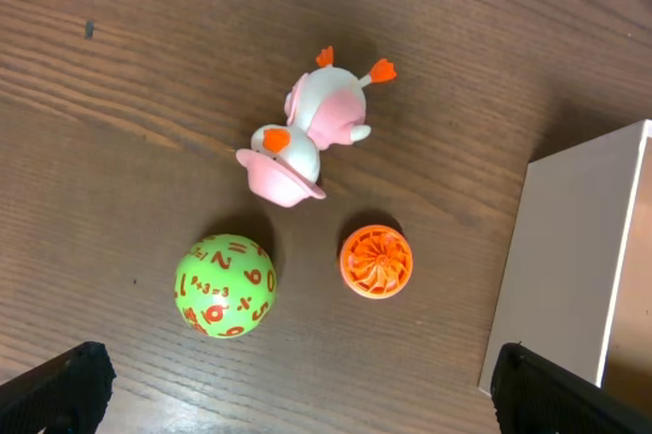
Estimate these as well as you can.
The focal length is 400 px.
Input: Could you work out how far sideways the hand must move to line up with the pink duck toy?
(A) left: 2.1 cm (B) right: 2.1 cm
Output: (B) right: 2.1 cm
Input: how far do I still have to push forward to be even with the box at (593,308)
(A) 10.6 cm (B) 5.3 cm (C) 7.5 cm (D) 14.9 cm
Output: (A) 10.6 cm
Input: Compared with the jaws, is the green numbered ball on the left or the right?
(A) left (B) right
Output: (A) left
Input: After going 50 cm forward, am I still short of the pink duck toy?
(A) No (B) Yes
Output: (A) No
Input: fingertips to the green numbered ball, forward component along the tool axis only?
(A) 24.6 cm (B) 12.0 cm
Output: (B) 12.0 cm
Input: Could you tell me how far to the left or right the box is from the fingers?
(A) left: 16.5 cm (B) right: 16.5 cm
Output: (B) right: 16.5 cm
